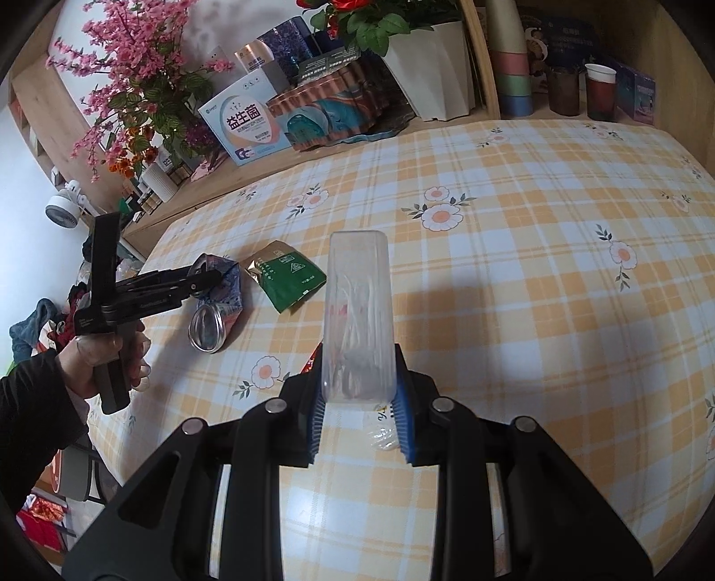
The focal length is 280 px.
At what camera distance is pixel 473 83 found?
384 mm

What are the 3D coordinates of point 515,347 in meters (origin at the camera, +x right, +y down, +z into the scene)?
(0.101, 0.039, 0.153)

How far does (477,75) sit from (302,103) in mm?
338

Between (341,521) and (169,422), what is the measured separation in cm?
21.2

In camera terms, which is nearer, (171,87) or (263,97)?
(263,97)

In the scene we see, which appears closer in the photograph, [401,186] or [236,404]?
[236,404]

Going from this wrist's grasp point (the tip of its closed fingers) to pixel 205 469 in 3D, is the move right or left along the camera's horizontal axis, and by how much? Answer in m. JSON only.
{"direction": "left", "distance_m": 0.041}

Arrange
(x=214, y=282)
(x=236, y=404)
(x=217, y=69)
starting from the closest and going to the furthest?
(x=236, y=404) < (x=214, y=282) < (x=217, y=69)

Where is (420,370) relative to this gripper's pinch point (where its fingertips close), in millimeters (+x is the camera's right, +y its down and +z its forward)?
(39, 18, 41)

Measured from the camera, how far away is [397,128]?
464 mm

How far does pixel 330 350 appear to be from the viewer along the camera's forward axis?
9.6cm

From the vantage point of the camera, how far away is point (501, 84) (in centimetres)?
32.7

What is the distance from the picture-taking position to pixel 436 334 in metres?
0.181

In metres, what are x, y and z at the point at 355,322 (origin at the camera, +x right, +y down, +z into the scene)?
(-0.001, 0.013, 0.100)

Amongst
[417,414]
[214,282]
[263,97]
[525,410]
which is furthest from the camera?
[263,97]

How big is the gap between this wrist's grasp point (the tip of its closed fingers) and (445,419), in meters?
0.067

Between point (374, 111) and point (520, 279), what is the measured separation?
480 mm

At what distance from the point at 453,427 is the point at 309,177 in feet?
1.330

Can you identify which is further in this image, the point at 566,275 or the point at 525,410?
the point at 566,275

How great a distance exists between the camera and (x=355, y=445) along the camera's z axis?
15.5 cm

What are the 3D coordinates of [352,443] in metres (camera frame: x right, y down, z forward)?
(-0.004, 0.100, 0.156)

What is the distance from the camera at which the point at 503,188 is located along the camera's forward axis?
0.238 metres

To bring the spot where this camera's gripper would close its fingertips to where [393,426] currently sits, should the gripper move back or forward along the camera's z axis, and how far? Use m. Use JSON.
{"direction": "forward", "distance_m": 0.023}

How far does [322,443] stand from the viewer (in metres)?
0.162

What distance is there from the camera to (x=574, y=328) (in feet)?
0.463

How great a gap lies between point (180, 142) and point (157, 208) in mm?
375

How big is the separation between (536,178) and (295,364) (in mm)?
297
